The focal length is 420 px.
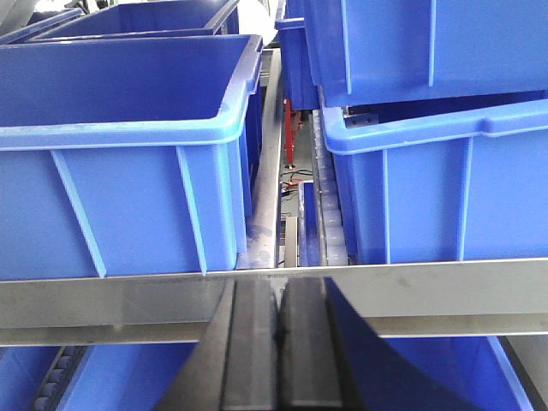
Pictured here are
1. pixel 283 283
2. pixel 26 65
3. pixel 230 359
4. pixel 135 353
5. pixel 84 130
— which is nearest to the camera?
pixel 230 359

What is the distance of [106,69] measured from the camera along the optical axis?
64.1 centimetres

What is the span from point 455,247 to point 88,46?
0.56 metres

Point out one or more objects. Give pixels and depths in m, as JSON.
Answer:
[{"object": "blue box", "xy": [128, 154], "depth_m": 0.336}]

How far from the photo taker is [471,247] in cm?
38.8

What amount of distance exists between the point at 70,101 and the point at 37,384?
1.787 ft

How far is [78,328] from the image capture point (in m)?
0.45

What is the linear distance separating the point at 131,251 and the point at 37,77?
0.41 m

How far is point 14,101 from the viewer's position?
667mm

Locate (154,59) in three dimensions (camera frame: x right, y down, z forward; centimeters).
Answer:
(-17.6, -19.6, 63.1)

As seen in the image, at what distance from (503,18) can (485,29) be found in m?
0.01

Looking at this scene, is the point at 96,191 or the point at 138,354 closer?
the point at 96,191

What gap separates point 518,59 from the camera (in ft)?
1.05

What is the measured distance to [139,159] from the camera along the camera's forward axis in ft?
1.11

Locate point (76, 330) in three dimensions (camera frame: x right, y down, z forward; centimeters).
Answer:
(-20.8, 14.7, 45.0)

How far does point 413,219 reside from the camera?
0.37 m

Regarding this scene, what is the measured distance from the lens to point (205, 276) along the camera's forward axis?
41.3cm

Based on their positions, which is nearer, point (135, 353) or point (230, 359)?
point (230, 359)
